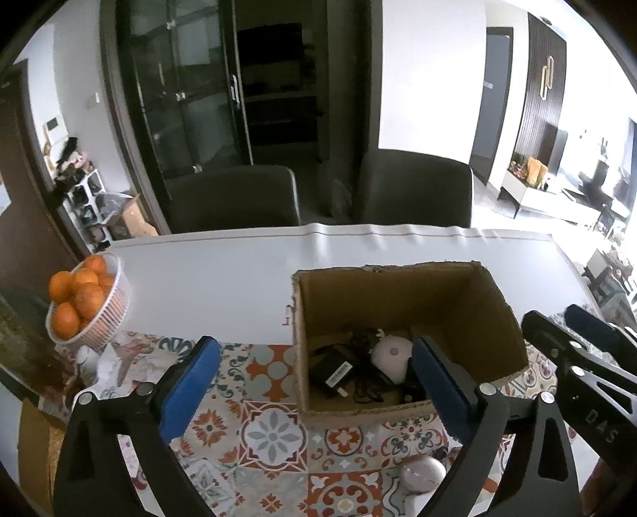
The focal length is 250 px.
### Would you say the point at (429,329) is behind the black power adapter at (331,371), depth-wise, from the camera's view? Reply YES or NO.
YES

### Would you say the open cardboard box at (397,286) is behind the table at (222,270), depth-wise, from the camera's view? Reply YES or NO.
NO

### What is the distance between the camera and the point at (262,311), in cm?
About 40.7 centimeters

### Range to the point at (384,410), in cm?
About 15.8 centimeters

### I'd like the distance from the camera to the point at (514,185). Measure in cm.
About 175.4 centimeters

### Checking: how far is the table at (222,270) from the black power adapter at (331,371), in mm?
About 309 millimeters

